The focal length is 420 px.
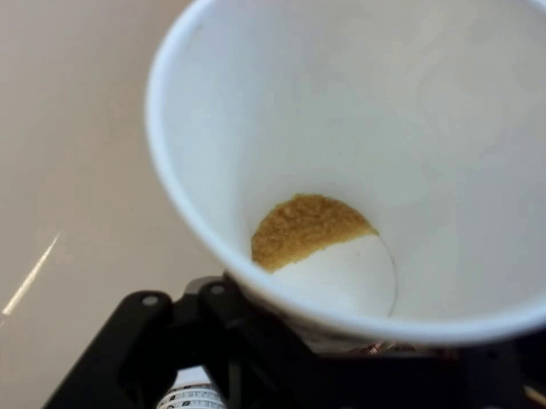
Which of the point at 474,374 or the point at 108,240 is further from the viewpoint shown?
the point at 108,240

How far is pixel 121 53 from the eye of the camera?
0.272 m

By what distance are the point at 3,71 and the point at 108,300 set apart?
0.763 ft

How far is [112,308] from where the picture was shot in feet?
1.370

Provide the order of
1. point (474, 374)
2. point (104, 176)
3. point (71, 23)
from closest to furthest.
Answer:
point (474, 374) → point (71, 23) → point (104, 176)

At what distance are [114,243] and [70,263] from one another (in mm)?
50

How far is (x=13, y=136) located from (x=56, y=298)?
0.180 meters

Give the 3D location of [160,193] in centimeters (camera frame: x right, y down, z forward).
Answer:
(-9.3, -0.9, 34.0)

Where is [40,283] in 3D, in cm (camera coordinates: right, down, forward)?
(-22.6, 7.6, 39.2)

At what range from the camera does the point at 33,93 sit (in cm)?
28.4

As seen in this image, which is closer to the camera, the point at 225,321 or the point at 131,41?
the point at 225,321

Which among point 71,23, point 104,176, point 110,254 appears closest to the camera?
point 71,23

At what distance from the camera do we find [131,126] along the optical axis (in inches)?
11.91

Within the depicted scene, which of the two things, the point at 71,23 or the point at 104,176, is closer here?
the point at 71,23

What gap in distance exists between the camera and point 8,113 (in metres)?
0.291

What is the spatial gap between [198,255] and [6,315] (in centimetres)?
22.1

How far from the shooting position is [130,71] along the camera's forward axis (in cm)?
27.9

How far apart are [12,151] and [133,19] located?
0.143m

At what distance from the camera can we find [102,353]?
0.292ft

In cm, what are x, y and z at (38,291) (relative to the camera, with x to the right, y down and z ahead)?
(-23.1, 8.6, 39.8)

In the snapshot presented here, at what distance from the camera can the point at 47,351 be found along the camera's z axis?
455mm

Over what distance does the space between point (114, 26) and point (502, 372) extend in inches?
10.78

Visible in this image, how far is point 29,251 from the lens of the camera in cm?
36.8
